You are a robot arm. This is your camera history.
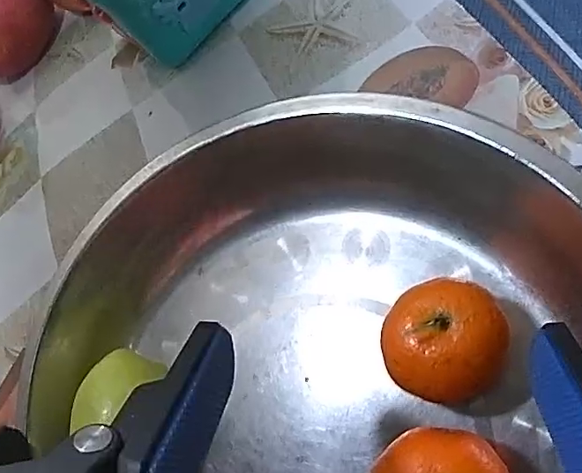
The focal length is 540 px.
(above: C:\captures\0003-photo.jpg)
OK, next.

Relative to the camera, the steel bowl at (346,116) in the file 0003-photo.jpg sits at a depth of 17.2 centimetres.
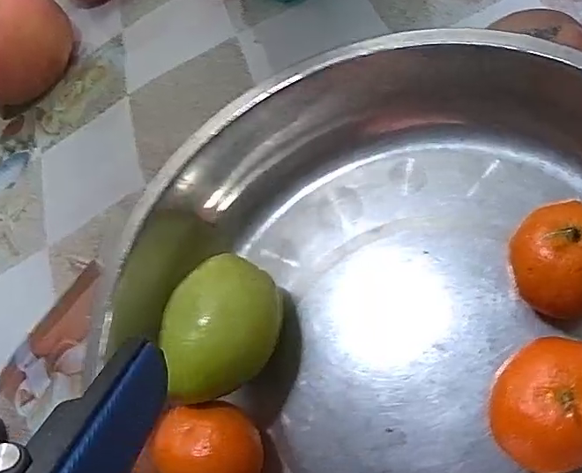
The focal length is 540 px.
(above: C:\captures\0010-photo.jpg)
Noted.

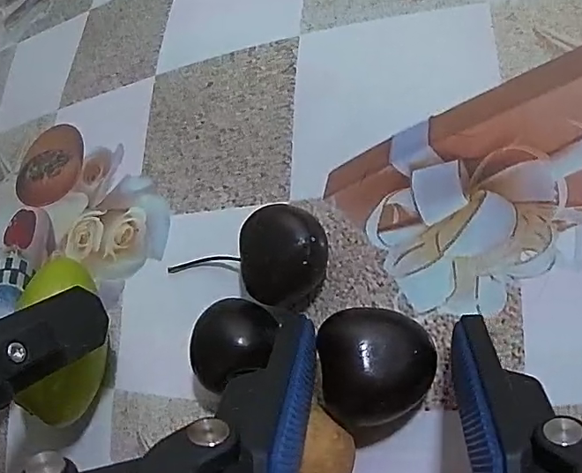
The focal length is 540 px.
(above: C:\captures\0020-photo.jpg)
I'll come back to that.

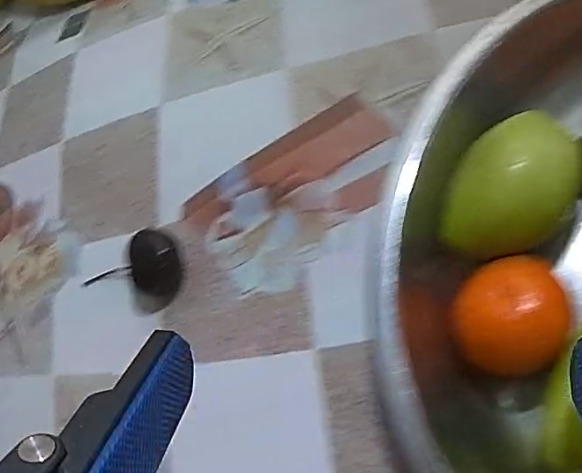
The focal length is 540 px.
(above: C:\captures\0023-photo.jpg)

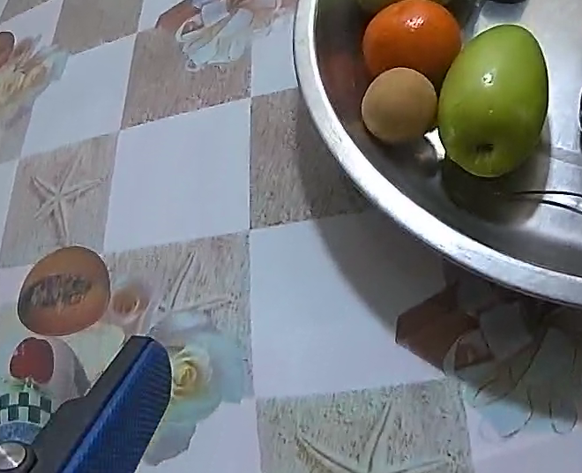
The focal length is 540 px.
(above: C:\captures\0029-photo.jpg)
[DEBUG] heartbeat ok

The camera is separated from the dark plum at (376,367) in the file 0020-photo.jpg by 11.9 centimetres.
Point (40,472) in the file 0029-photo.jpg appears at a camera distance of 7.4 centimetres.
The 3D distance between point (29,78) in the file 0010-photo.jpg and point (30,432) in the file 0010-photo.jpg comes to 20.0 centimetres.
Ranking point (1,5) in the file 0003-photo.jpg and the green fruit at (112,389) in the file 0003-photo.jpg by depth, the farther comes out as point (1,5) in the file 0003-photo.jpg.
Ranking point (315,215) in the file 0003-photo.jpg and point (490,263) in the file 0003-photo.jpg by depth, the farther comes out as point (315,215) in the file 0003-photo.jpg.
